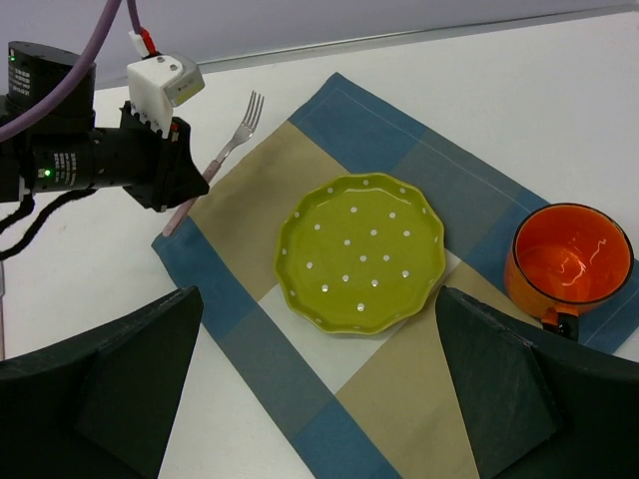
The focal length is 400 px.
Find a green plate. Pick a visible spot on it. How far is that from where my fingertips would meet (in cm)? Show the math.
Where the fingertips would meet: at (316, 293), depth ≈ 14.9 cm
Green plate: at (360, 258), depth ≈ 44.9 cm
Ahead = object depth - fingertip depth = 44.9 - 14.9 = 30.0 cm
Right of the fingertips ≈ 5.1 cm
Down from the fingertips ≈ 0.3 cm
Distance = sqrt(ahead^2 + right^2 + down^2) = sqrt(30.0^2 + 5.1^2 + 0.3^2) = 30.4 cm
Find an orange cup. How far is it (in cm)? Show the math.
Position in the image: (571, 258)
Opposite edges: (523, 311), (606, 215)
Apparent span = sqrt((606 - 523)^2 + (311 - 215)^2) = 127 px
Actual span ≈ 10.9 cm
Distance = focal length * actual span / apparent span = 400 * 10.9 / 127 = 34.3 cm
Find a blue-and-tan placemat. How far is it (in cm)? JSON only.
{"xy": [364, 406], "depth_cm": 39.0}
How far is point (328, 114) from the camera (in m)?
0.551
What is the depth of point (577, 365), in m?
0.071
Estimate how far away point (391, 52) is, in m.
0.566
